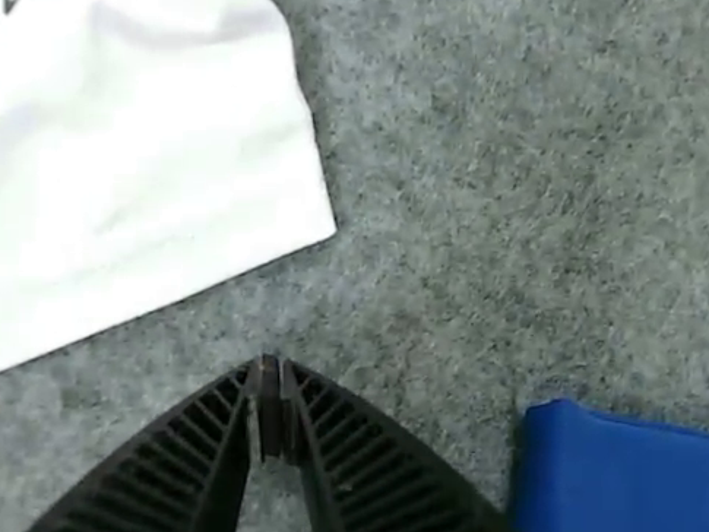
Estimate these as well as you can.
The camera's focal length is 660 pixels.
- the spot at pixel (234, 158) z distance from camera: 136mm.
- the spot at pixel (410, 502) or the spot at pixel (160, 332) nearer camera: The spot at pixel (410, 502).
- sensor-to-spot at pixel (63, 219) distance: 128mm.
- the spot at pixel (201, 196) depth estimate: 135mm.
